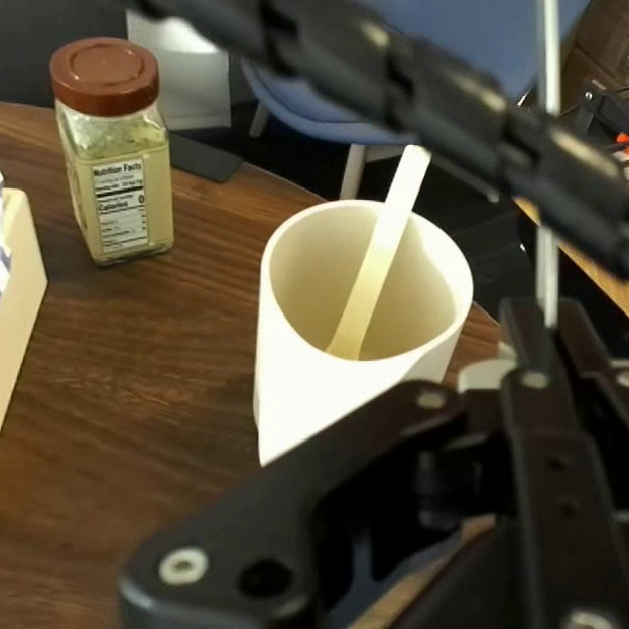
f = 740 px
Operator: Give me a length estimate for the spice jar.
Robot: 11.2 centimetres end to end.
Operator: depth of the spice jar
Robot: Around 34.7 centimetres.
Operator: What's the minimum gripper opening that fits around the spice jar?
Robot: 4.7 centimetres
